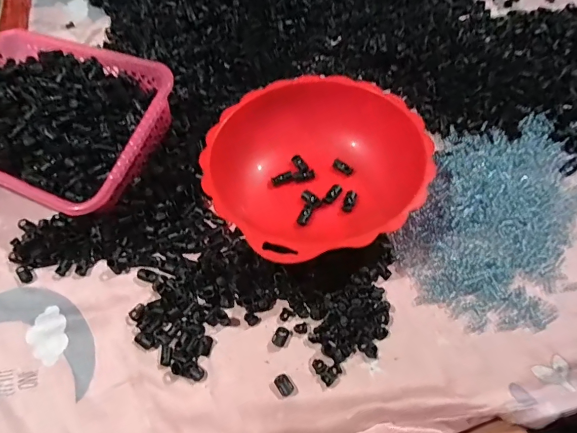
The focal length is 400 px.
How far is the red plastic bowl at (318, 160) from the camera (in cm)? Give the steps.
Opposite edges: (200, 169), (436, 169)
Real span ≈ 27.2 cm
Apparent span = 436 − 200 = 236 px
Distance = focal length × real span / apparent span = 400 × 27.2 / 236 = 46.1 cm
